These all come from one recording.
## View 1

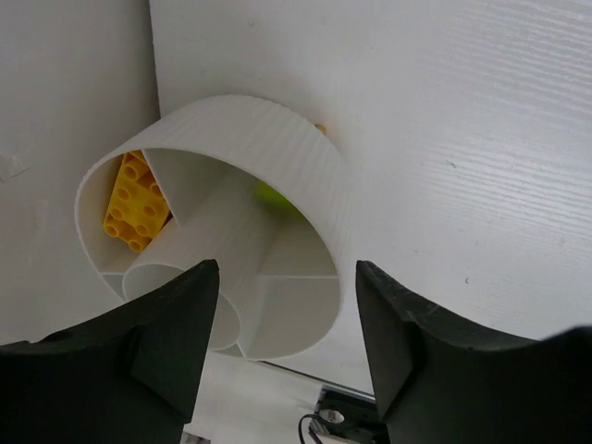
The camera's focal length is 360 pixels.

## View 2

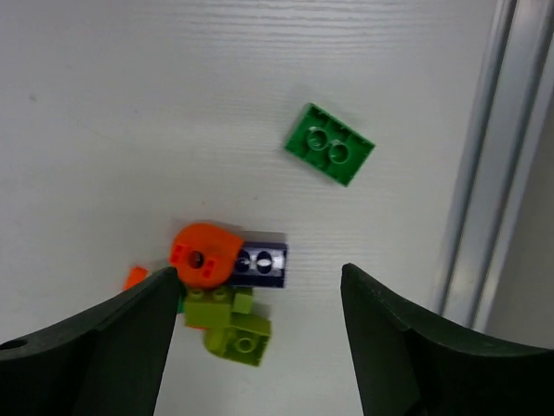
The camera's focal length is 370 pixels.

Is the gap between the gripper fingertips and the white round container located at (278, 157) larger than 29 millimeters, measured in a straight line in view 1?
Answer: yep
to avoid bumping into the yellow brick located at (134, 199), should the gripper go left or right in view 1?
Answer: right
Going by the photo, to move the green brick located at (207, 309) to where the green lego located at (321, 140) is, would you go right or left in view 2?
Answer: right
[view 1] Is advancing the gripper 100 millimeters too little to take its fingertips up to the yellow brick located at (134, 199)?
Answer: nope
